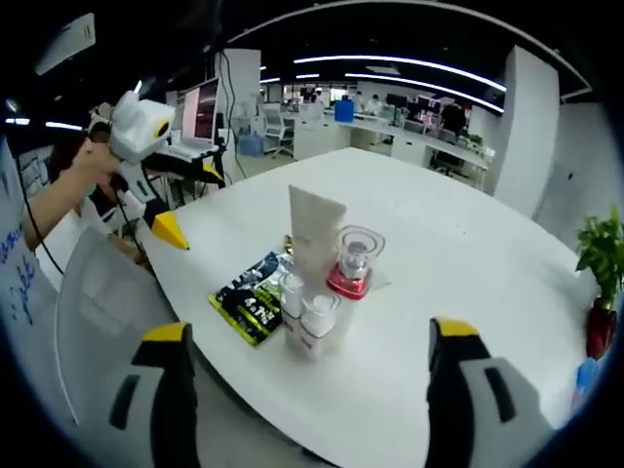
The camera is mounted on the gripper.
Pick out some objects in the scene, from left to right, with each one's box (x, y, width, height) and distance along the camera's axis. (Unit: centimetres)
- computer monitor: [181, 78, 39, 65]; 54.2 cm
- black snack packet: [209, 253, 83, 93]; 28.2 cm
- white office chair: [263, 107, 30, 51]; 308.8 cm
- small white bottle: [281, 273, 23, 74]; 17.5 cm
- small white bottle: [300, 295, 36, 65]; 16.0 cm
- clear red bottle: [327, 225, 58, 75]; 15.7 cm
- blue box: [334, 100, 21, 22]; 250.9 cm
- computer monitor: [386, 94, 22, 14]; 369.2 cm
- white office chair: [404, 120, 21, 15]; 271.5 cm
- white office chair: [438, 128, 20, 16]; 257.5 cm

